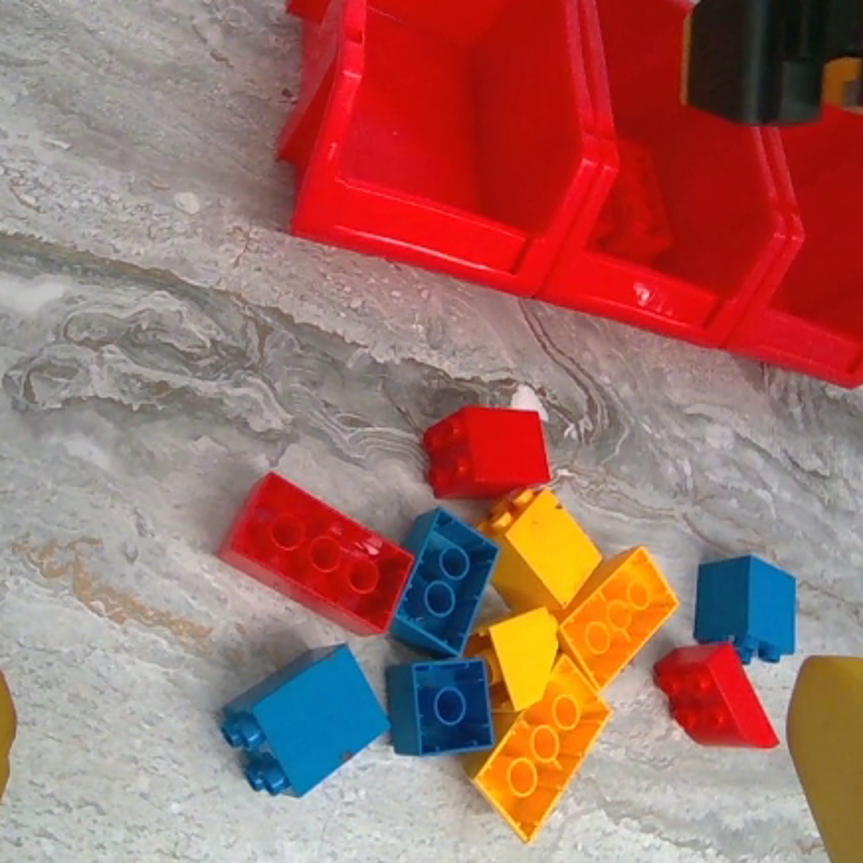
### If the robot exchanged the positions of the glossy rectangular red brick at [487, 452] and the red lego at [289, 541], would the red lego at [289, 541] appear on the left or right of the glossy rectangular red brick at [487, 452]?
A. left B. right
B. right

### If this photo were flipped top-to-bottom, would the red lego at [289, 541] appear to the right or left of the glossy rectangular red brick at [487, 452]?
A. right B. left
B. left

